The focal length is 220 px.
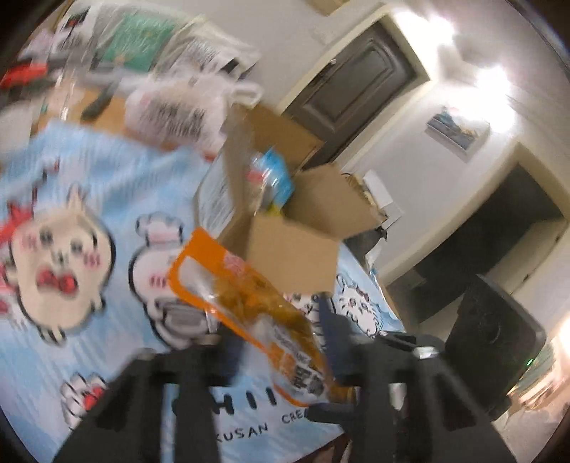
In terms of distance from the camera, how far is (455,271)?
209.5cm

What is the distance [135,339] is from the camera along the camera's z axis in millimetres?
148

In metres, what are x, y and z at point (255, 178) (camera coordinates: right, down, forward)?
(-0.035, -0.076, 0.255)

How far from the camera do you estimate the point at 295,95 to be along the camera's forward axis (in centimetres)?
154.2

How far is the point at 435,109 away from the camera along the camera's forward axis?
154.8cm

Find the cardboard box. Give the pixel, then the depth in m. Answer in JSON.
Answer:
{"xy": [292, 256], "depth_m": 0.218}

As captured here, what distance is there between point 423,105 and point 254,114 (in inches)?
96.70

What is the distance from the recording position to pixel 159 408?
2.00 inches

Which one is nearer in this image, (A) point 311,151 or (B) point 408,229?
(A) point 311,151

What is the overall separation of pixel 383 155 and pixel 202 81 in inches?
86.40

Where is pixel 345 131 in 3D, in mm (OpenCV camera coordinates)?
(678, -1218, 2140)

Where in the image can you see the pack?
(249, 302)

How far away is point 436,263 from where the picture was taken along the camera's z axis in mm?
2373

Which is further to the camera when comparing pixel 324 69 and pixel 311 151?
pixel 324 69

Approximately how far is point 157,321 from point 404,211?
1996 millimetres

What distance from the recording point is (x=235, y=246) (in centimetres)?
21.1

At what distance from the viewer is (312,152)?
34.2cm

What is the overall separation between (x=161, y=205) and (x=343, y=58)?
2.187m

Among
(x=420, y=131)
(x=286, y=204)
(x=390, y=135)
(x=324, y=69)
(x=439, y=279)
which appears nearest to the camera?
(x=286, y=204)
